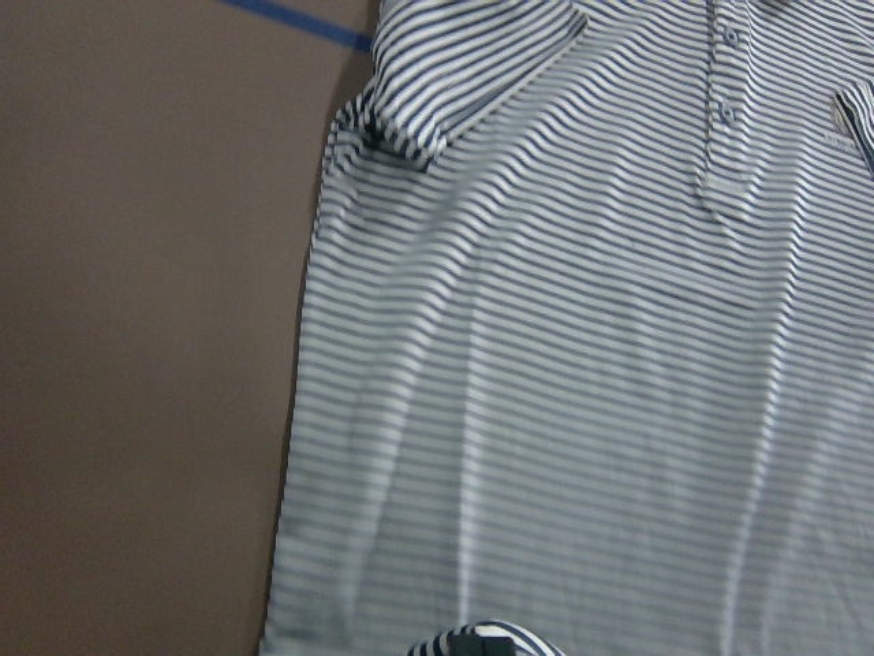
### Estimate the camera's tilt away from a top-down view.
20°

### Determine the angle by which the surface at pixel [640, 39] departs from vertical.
89°

